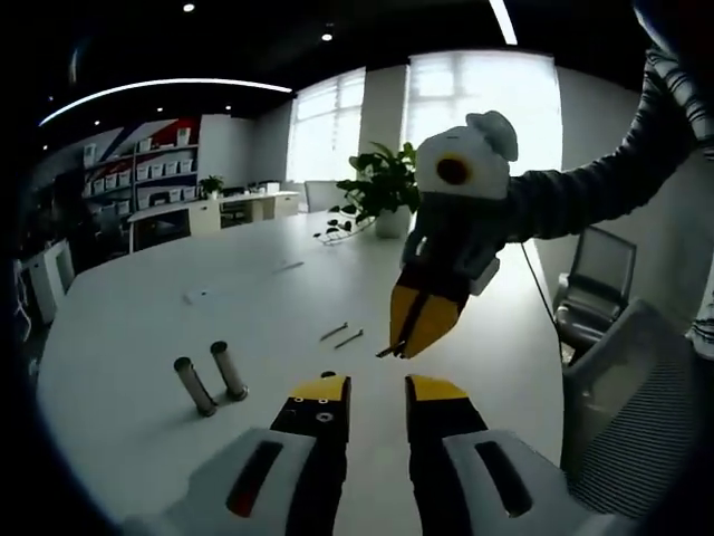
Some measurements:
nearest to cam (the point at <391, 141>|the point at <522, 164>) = point at <522, 164>
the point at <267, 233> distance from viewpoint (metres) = 0.82
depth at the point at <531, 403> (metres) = 0.20
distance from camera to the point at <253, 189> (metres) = 3.31
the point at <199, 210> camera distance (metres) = 2.11
